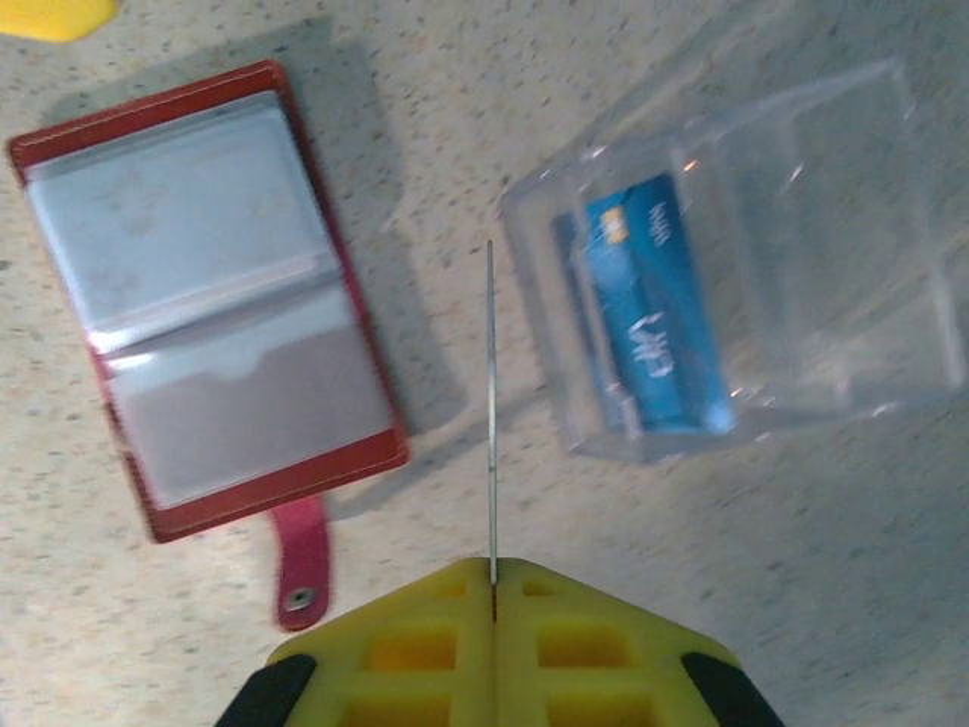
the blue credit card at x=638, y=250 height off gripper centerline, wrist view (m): up: 0.02
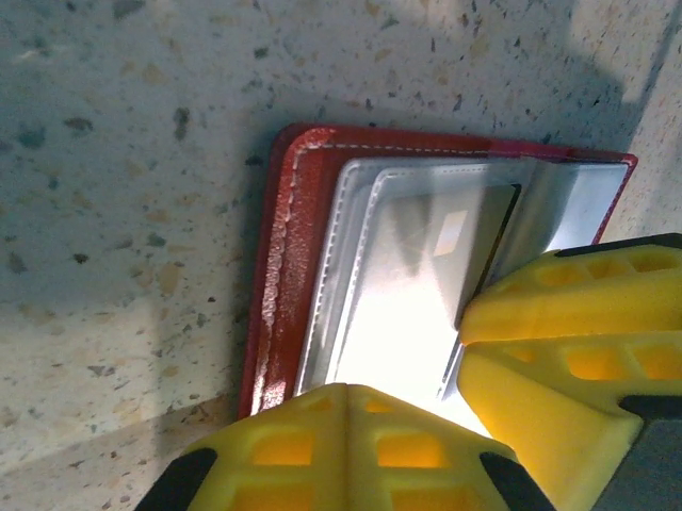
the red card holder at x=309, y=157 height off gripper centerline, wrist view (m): up: 0.06
